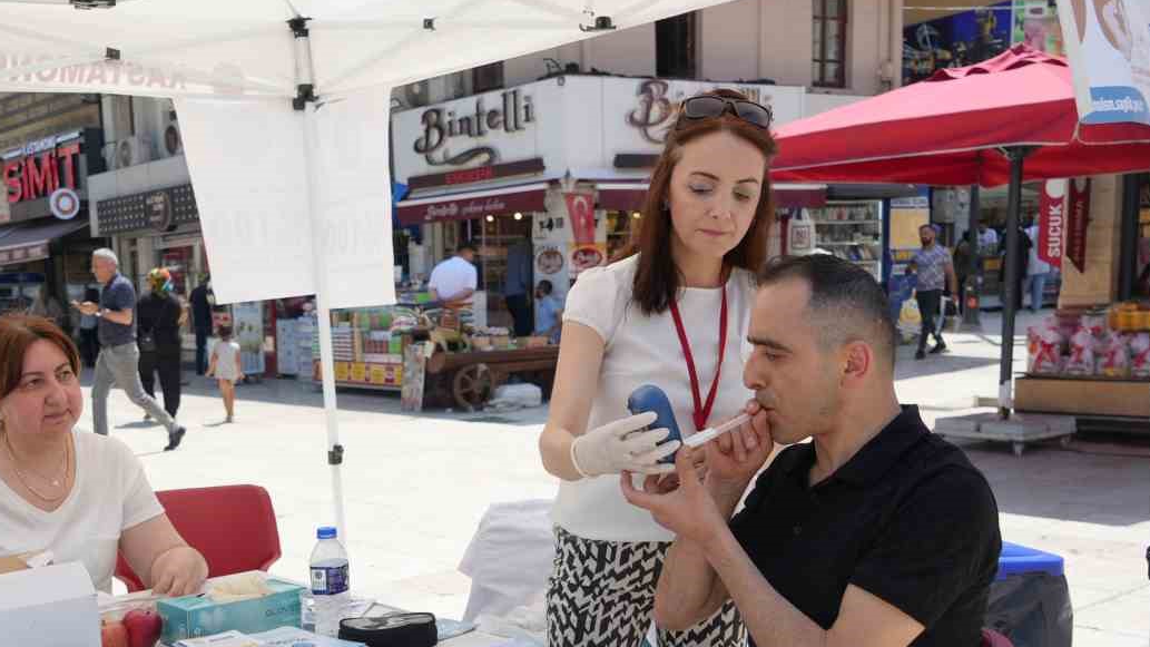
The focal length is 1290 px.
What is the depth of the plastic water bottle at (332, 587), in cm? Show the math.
Endpoints: (329, 525), (329, 636)
Real size ≈ 23.0 cm
Size in the image = 636 - 525 = 111 px
Distance from the camera = focal length * real size / size in the image = 1290 * 23.0 / 111 = 267.3 cm
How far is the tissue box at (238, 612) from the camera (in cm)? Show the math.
Endpoints: (159, 615), (303, 595)
Real size ≈ 28.9 cm
Size in the image = sqrt((303 - 159)^2 + (615 - 595)^2) = 145 px
Distance from the camera = focal length * real size / size in the image = 1290 * 28.9 / 145 = 257.1 cm
